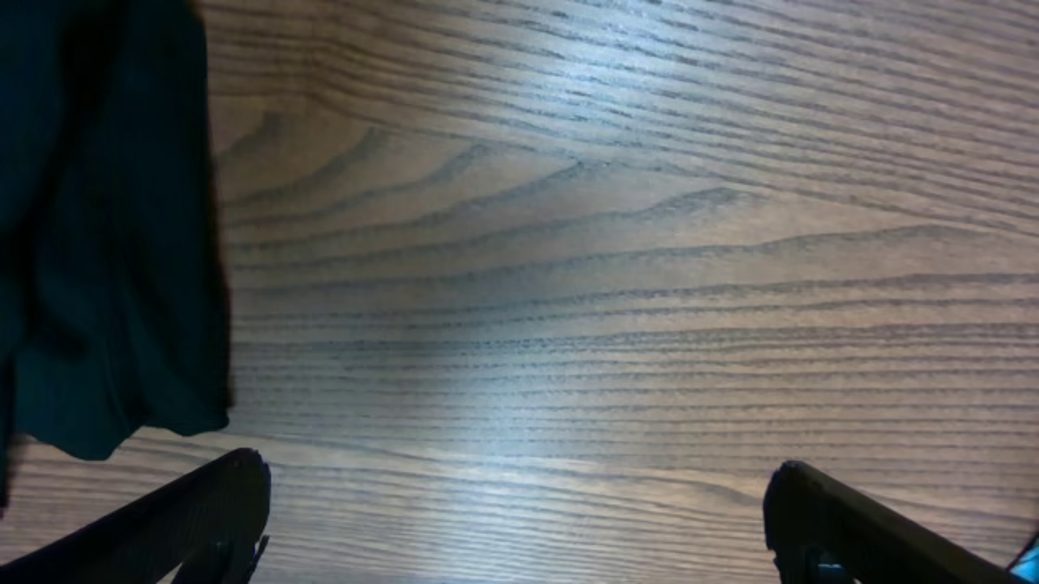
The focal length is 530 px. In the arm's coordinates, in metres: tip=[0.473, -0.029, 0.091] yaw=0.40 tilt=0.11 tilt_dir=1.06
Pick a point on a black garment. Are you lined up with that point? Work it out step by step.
Black garment: at (114, 307)
Spot straight below the gripper: (494, 287)
Offset right in the picture ≈ -0.111 m
Offset up in the picture ≈ 0.005 m, ignoring height (the point only appears below the landing spot because of the viewpoint)
Picture right, in the arm's axes = (cos(yaw), sin(yaw)) = (cos(0.40), sin(0.40)) = (0.921, 0.389)
Picture up, in the arm's axes = (-sin(yaw), cos(yaw)) = (-0.389, 0.921)
Move = offset right × picture right + offset up × picture up = -0.111 × (0.921, 0.389) + 0.005 × (-0.389, 0.921) = (-0.104, -0.039) m
New position = tip + move = (0.473, -0.029) + (-0.104, -0.039) = (0.369, -0.068) m
Length of the move = √((-0.104)² + (-0.039)²) = 0.111 m
Lined up (within 0.02 m)? 0.111 ≥ 0.02, so no
